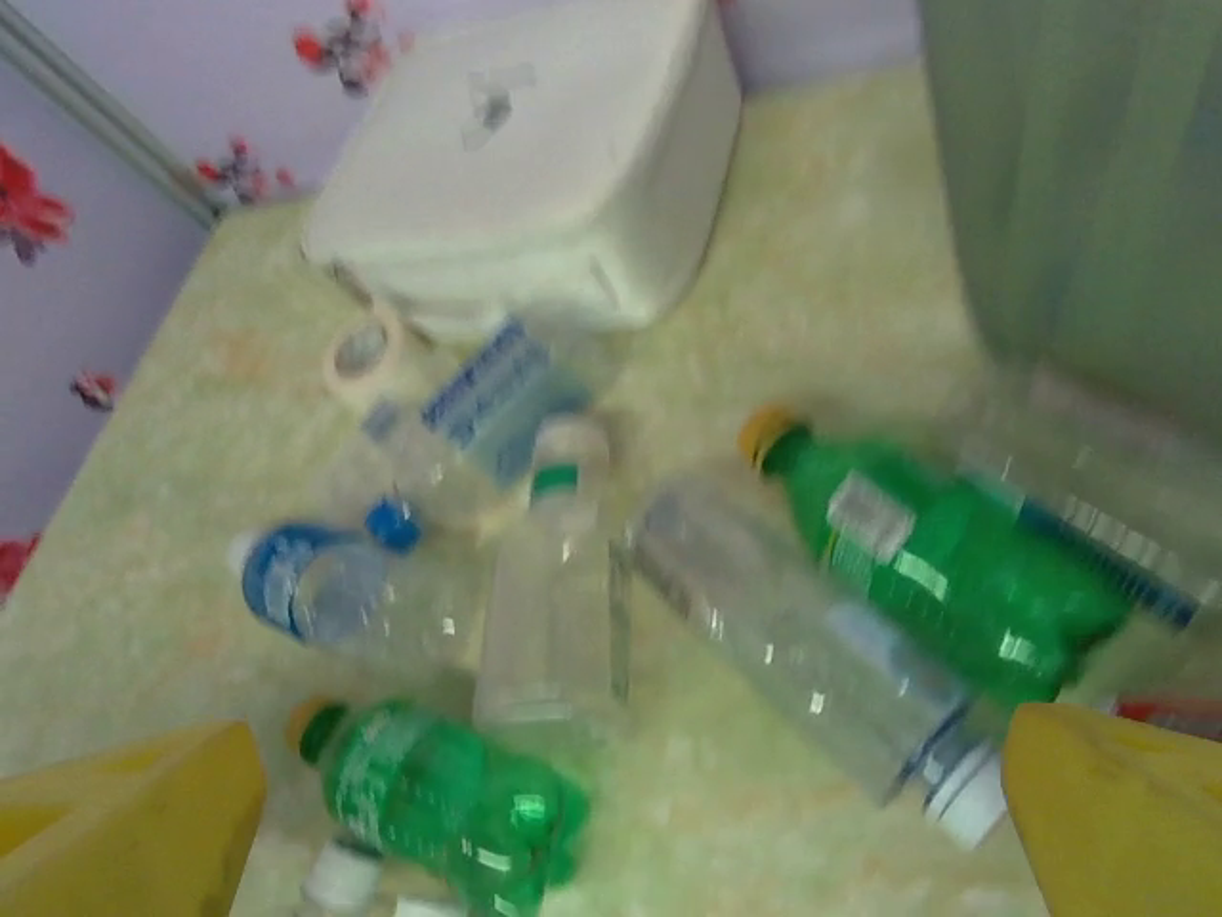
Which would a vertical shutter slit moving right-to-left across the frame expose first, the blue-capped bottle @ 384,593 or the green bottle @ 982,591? the green bottle
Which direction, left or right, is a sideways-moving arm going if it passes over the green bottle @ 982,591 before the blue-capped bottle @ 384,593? left
